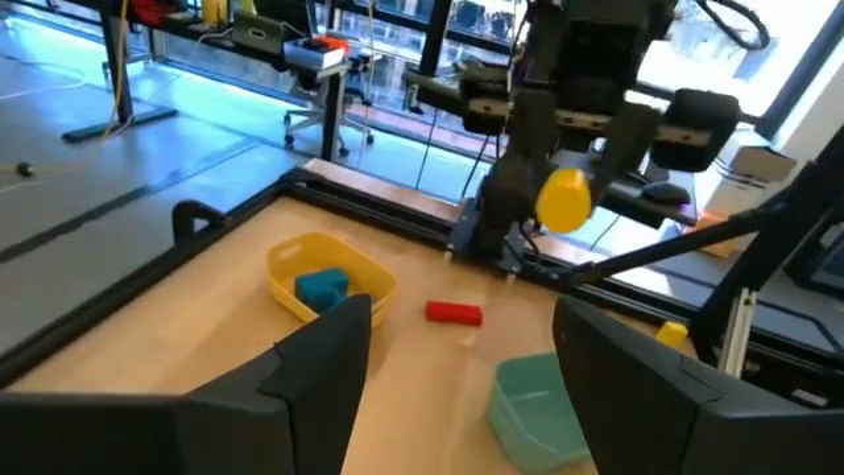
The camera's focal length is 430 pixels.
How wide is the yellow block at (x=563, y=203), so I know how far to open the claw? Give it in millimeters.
About 38 mm
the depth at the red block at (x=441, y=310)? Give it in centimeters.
About 56.4 cm
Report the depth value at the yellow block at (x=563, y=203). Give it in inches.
About 12.3 in
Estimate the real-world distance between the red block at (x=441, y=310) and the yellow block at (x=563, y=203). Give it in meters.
About 0.289 m
